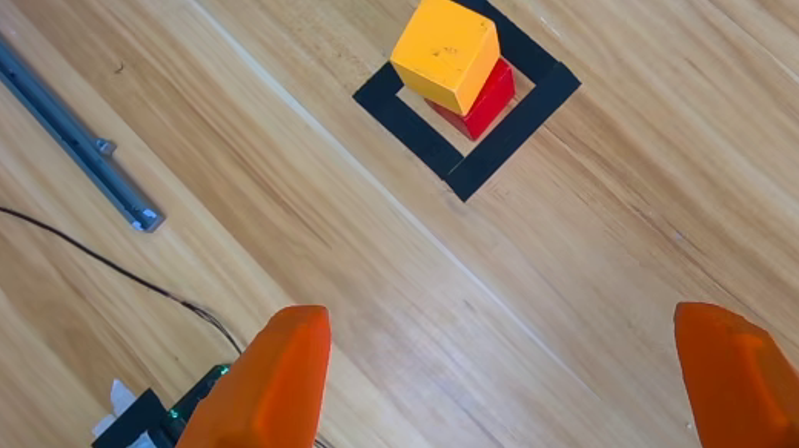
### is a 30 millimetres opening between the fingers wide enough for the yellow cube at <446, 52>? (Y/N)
N.

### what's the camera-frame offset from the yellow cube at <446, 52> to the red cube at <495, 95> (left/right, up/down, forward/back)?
26 millimetres right, 5 millimetres down, 50 millimetres forward.

